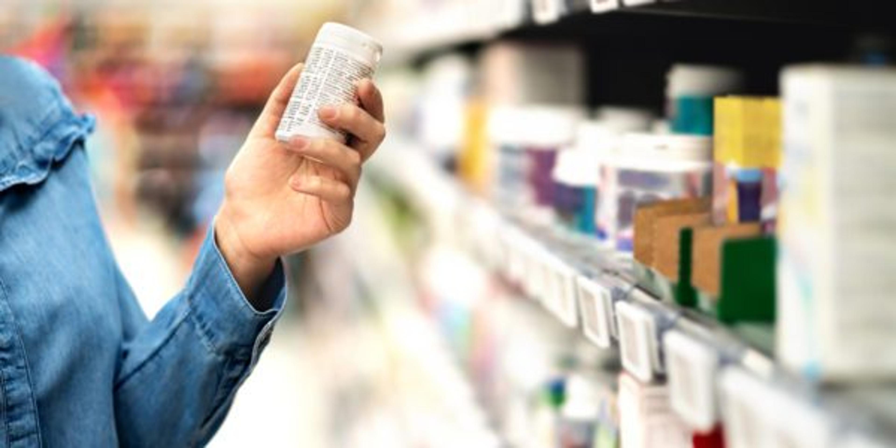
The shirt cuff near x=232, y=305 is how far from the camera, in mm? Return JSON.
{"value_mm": 1684}
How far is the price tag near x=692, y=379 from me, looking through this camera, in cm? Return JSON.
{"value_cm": 126.0}
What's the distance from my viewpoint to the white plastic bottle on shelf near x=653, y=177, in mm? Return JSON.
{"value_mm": 1563}
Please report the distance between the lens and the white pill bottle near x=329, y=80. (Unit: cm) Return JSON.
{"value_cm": 153.0}
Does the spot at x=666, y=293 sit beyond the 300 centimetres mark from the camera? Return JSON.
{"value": false}
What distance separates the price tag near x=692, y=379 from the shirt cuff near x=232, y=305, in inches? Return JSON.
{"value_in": 22.0}
